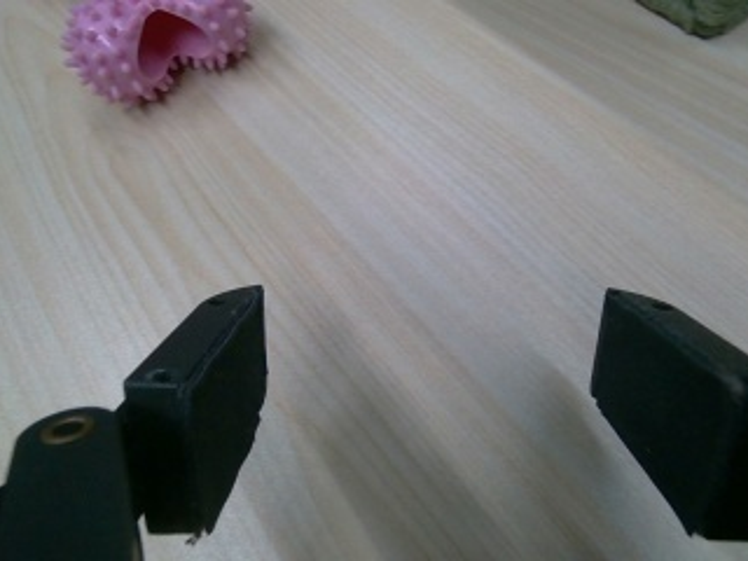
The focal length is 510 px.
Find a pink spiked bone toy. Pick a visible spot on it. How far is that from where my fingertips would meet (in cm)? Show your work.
Where the fingertips would meet: pixel (420, 309), depth ≈ 11.2 cm
Pink spiked bone toy: pixel (132, 38), depth ≈ 14.7 cm
Forward = object depth − fingertip depth = 14.7 − 11.2 = 3.5 cm
Right of the fingertips ≈ -8.1 cm
Down from the fingertips ≈ -7.7 cm
Total distance = √(forward² + right² + down²) = √(3.5² + (-8.1)² + (-7.7)²) = 11.7 cm
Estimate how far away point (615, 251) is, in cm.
13.0
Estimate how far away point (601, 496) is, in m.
0.11
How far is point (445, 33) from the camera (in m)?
0.17
